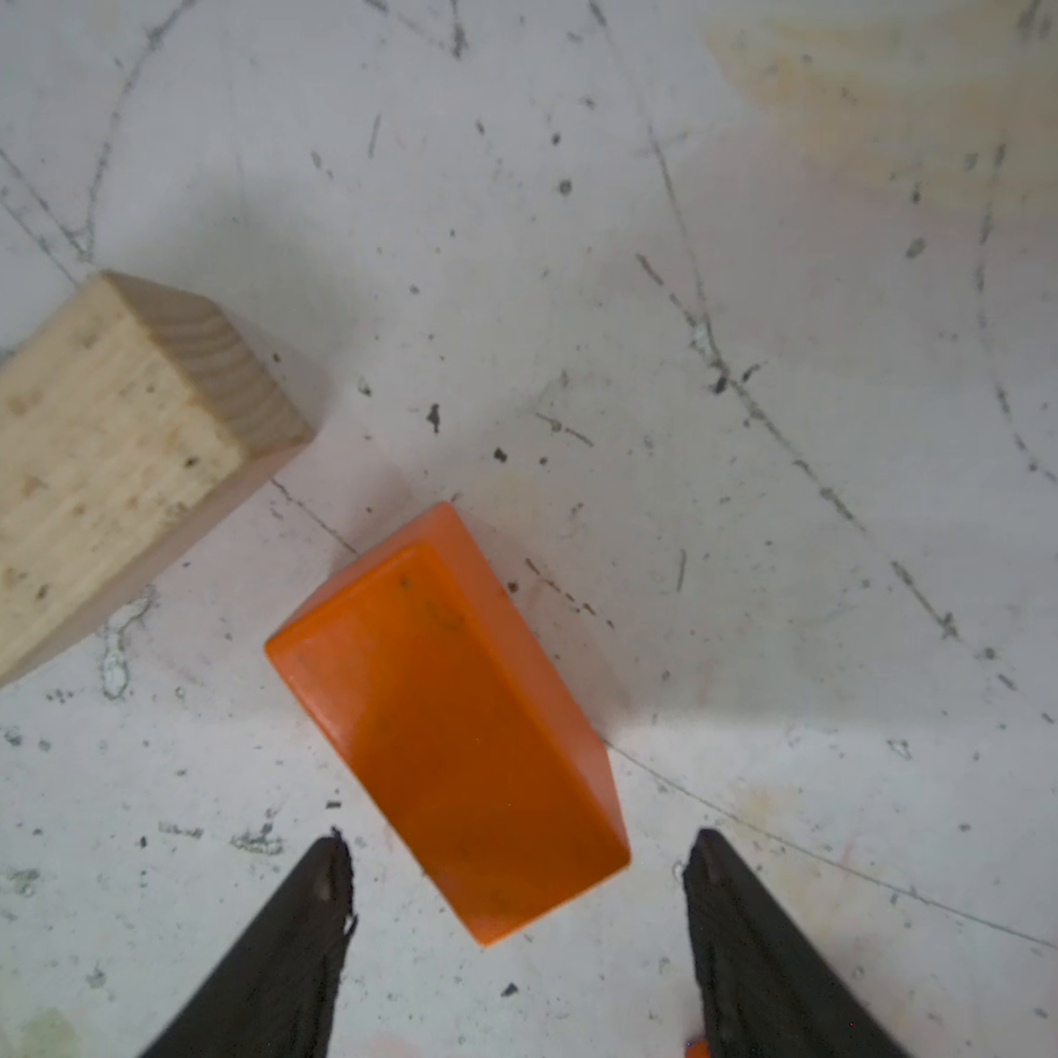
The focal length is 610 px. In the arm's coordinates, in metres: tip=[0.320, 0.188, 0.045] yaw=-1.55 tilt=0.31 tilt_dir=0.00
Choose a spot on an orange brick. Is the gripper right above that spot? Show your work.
Orange brick: pixel (450, 716)
Where the gripper would land: (514, 872)
Offset right in the image ≈ -0.010 m
Offset up in the image ≈ 0.024 m
Image right, in the arm's axes = (cos(yaw), sin(yaw)) = (cos(-1.55), sin(-1.55)) = (0.021, -1.000)
Image up, in the arm's axes = (-sin(yaw), cos(yaw)) = (1.000, 0.021)
Move = offset right × image right + offset up × image up = -0.010 × (0.021, -1.000) + 0.024 × (1.000, 0.021) = (0.024, 0.011) m
Target = tip + move = (0.320, 0.188) + (0.024, 0.011) = (0.344, 0.199) m
Distance to move = √(0.024² + 0.011²) = 0.026 m
Lined up (within 0.02 m)? 0.026 ≥ 0.02, so no
